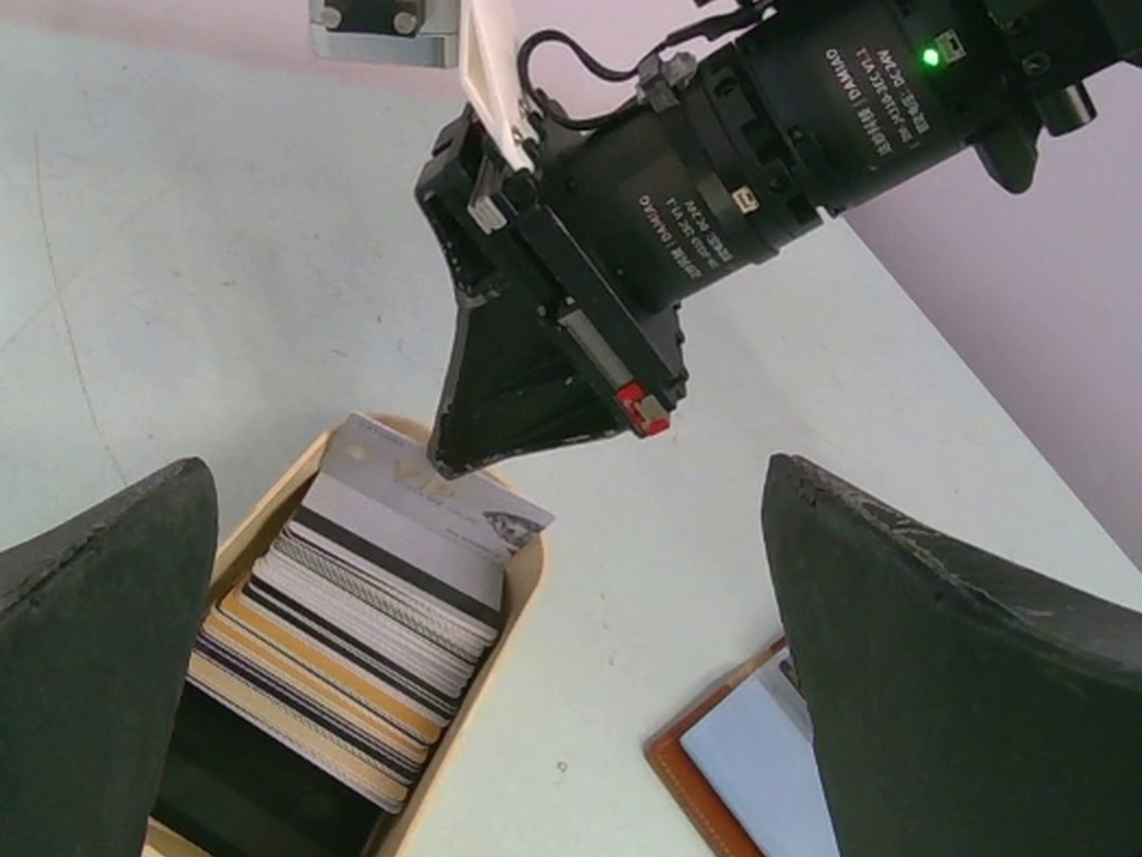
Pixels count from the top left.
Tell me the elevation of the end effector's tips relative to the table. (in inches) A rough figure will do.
8 inches.
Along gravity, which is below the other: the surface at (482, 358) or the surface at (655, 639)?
The surface at (655, 639).
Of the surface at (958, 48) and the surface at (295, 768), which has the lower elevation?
The surface at (295, 768).
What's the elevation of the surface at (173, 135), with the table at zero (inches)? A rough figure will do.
0 inches.
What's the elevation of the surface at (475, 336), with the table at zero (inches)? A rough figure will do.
5 inches.
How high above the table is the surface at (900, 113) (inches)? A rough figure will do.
10 inches.
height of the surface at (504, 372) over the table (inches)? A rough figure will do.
5 inches.
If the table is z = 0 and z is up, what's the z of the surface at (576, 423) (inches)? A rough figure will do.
5 inches.
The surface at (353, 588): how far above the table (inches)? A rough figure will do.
1 inch.
